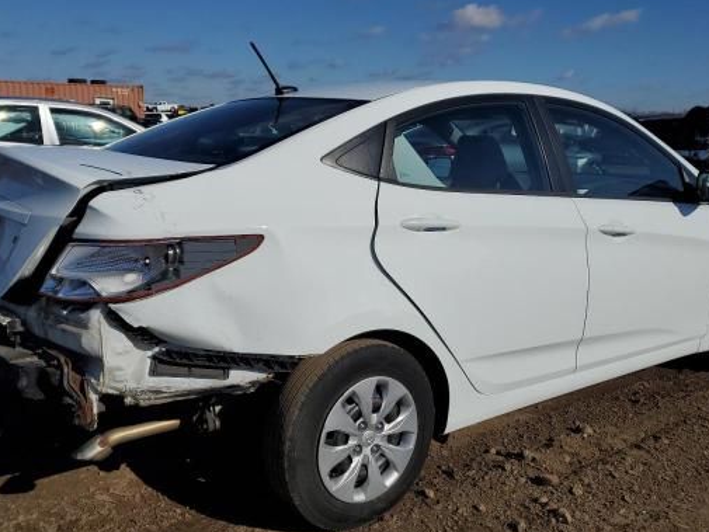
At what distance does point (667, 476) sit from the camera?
3300 mm

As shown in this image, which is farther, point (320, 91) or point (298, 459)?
point (320, 91)

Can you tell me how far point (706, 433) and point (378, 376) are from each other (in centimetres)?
198

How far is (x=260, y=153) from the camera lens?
2698mm

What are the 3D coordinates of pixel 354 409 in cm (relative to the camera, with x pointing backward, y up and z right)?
(-276, -52, 0)

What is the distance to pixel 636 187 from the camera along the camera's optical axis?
383 cm

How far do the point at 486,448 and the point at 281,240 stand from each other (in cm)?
166

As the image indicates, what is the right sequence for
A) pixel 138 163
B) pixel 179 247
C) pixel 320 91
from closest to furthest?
1. pixel 179 247
2. pixel 138 163
3. pixel 320 91

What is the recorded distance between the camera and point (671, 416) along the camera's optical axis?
13.0 feet

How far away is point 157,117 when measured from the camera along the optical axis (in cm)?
2714

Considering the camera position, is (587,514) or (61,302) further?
(587,514)

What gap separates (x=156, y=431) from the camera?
2.63m

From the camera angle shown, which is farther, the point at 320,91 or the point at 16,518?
the point at 320,91

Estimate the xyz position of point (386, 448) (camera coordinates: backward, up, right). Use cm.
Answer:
(-289, -69, 12)

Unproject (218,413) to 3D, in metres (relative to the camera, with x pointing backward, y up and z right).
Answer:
(-2.63, -0.51, -0.47)

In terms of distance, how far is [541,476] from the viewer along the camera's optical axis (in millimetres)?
3295

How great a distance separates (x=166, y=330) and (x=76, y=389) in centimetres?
34

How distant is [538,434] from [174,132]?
7.40 ft

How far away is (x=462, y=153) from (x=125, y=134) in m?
6.26

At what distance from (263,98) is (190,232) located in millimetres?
1473

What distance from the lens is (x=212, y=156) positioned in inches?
115

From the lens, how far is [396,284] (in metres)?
2.77

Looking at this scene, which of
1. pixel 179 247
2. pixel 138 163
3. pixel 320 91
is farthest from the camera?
pixel 320 91
